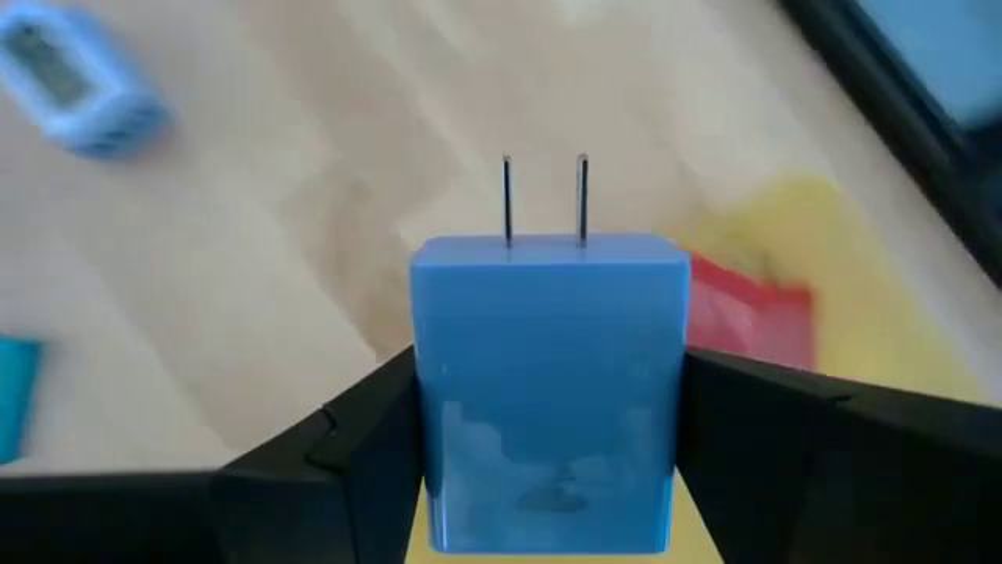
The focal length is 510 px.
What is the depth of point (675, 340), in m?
0.08
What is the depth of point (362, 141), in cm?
27.1
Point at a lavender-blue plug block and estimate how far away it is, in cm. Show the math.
Pixel: (550, 361)
Endpoints: (421, 394), (678, 394)
Apparent size = 678 - 421 = 257 px
Actual size ≈ 4.2 cm
Distance = focal length × actual size / apparent size = 510 × 4.2 / 257 = 8.3 cm
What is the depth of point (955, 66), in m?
0.28
